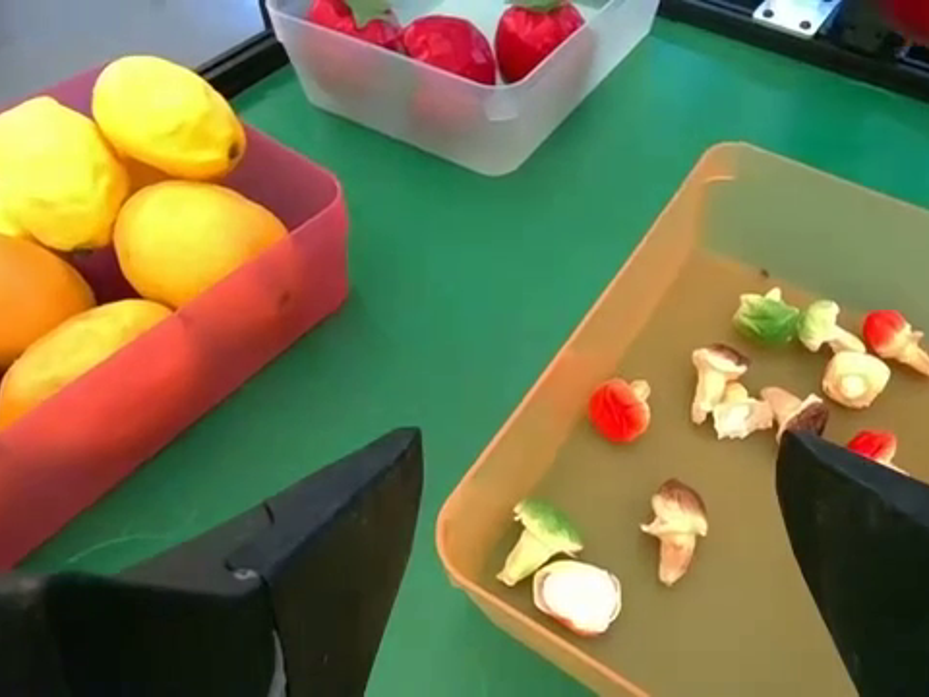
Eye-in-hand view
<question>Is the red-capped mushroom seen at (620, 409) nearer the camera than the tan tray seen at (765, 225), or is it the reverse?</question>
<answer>the red-capped mushroom</answer>
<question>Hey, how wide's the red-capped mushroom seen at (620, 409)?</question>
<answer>26 mm</answer>
